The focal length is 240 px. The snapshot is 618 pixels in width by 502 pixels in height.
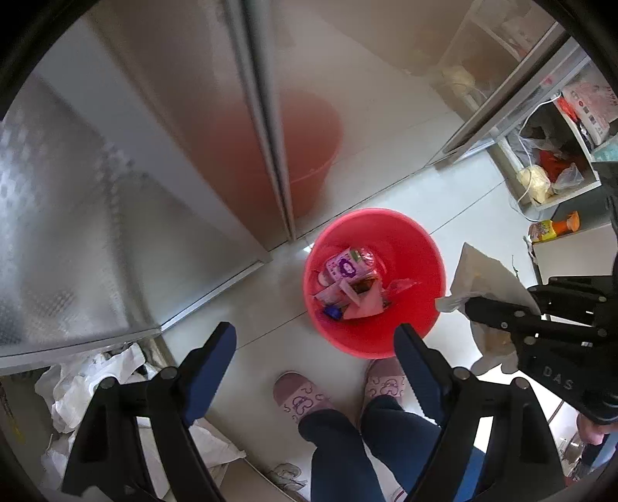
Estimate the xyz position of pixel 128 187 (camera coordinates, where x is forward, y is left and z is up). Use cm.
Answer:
(9.0, 9.6, 3.8)

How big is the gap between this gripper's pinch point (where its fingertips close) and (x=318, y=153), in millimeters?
154

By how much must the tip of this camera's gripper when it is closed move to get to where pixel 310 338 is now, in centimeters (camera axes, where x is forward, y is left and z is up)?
(37.0, 0.6, -13.9)

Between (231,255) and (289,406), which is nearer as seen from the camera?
(231,255)

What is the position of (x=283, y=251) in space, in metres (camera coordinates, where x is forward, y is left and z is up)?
(0.518, 0.067, 0.020)

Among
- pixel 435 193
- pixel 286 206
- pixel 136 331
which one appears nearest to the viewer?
pixel 286 206

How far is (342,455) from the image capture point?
0.297 m

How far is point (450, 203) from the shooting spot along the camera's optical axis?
56.6cm

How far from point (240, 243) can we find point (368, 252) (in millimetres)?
251

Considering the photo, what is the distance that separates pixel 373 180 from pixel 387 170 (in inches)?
1.31

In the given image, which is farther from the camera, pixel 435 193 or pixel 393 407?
pixel 435 193

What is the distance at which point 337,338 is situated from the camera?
36.1 centimetres

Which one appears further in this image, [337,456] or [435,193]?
[435,193]

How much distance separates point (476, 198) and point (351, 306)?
1.723 ft

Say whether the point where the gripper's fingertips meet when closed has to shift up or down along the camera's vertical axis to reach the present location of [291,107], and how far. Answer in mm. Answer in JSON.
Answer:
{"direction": "up", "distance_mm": 129}

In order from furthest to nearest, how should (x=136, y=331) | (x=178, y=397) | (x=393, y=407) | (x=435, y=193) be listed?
(x=435, y=193), (x=393, y=407), (x=136, y=331), (x=178, y=397)

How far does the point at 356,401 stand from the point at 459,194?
628 mm

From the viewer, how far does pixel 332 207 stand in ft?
1.398

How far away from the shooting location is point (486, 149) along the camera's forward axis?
61.1 centimetres

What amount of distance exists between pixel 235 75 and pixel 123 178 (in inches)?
2.86

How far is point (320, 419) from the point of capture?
41.0cm

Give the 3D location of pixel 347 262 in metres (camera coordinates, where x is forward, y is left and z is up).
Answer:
(0.439, -0.064, -0.003)

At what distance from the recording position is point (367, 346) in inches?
13.68

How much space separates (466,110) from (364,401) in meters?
0.621

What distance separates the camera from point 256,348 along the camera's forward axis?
0.488m

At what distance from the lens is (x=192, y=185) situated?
5.06 inches

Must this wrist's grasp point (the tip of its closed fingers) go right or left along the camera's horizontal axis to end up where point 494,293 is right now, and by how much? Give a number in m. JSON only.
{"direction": "right", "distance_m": 0.123}
